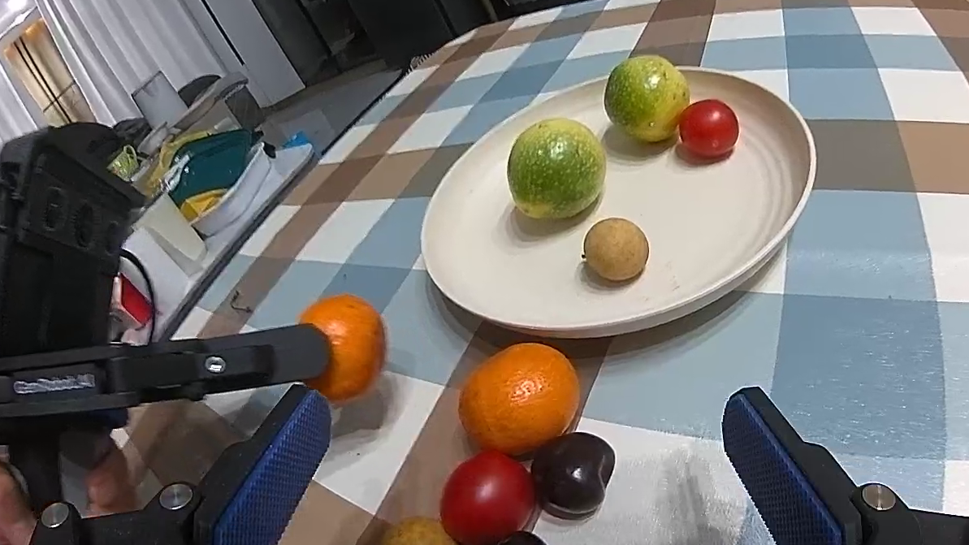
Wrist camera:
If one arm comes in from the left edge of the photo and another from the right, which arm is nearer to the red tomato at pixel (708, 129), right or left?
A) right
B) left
A)

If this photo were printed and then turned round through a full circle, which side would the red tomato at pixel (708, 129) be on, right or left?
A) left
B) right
B)

